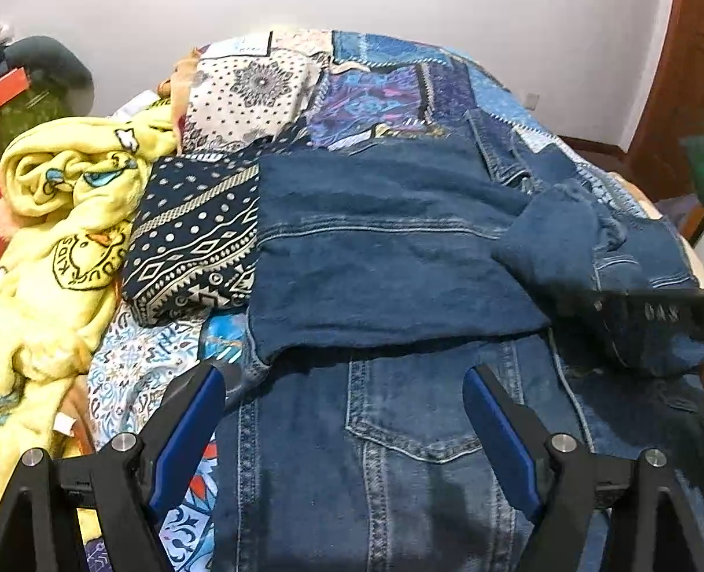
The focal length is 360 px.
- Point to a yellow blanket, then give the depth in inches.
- (x=48, y=262), 11.3 inches
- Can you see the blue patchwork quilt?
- Yes.
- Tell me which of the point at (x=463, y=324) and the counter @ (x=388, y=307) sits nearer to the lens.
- Can't see any counter.
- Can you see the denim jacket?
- Yes.
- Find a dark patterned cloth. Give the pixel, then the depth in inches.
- (x=192, y=245), 12.4 inches
